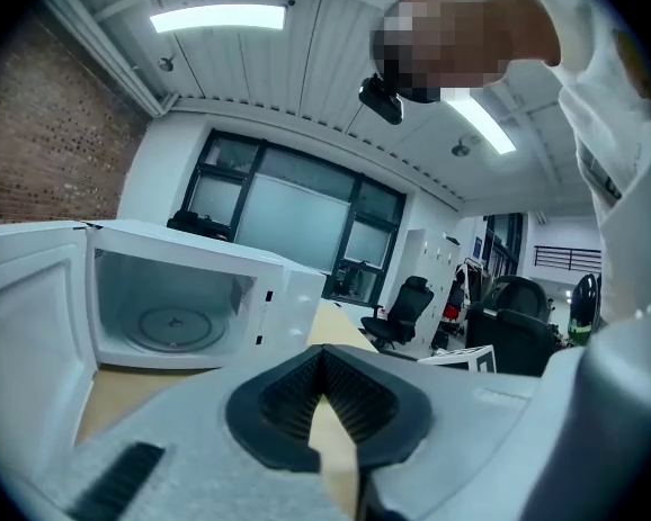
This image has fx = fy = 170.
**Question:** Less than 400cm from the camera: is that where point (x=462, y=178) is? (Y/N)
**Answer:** Y

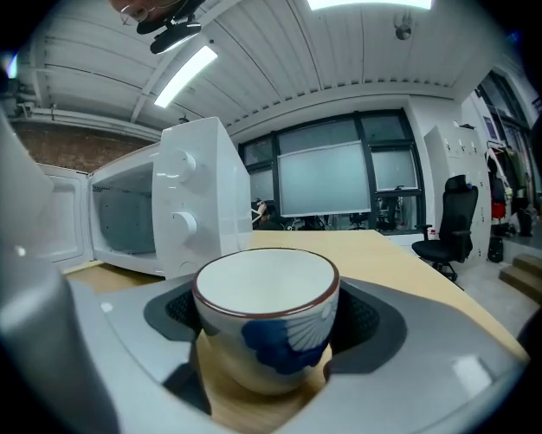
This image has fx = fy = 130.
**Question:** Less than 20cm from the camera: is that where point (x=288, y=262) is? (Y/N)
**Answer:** Y

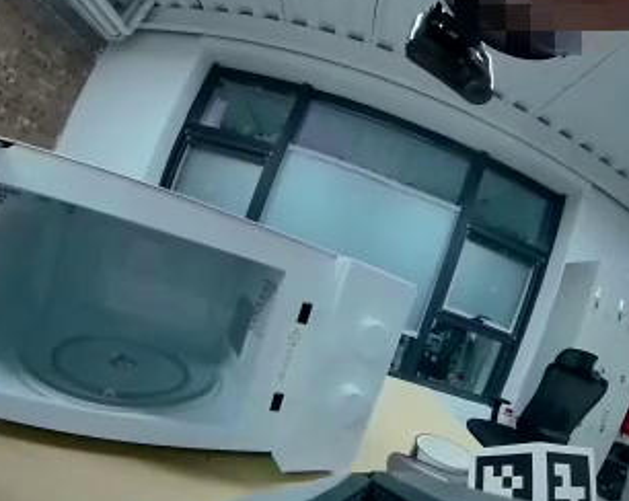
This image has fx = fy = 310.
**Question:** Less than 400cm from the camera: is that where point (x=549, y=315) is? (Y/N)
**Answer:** Y

